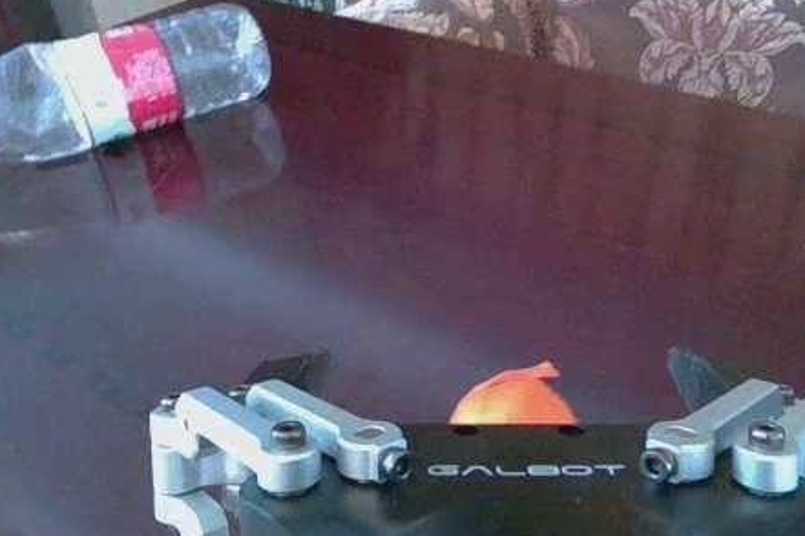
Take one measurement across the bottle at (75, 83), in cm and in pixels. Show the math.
Real size ≈ 6.3 cm
Edge pixels: (67, 41), (89, 148)
Size in pixels = √((89 − 67)² + (148 − 41)²) = 109 px
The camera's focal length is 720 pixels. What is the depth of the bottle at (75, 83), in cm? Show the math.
Distance = focal length × real size ÷ size in pixels = 720 × 6.3 ÷ 109 = 41.6 cm
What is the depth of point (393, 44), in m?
0.562
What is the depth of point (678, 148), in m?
0.424
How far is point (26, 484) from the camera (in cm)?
24.9
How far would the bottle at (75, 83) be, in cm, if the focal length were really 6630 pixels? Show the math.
Distance = focal length × real size ÷ size in pixels = 6630 × 6.3 ÷ 109 = 383.2 cm
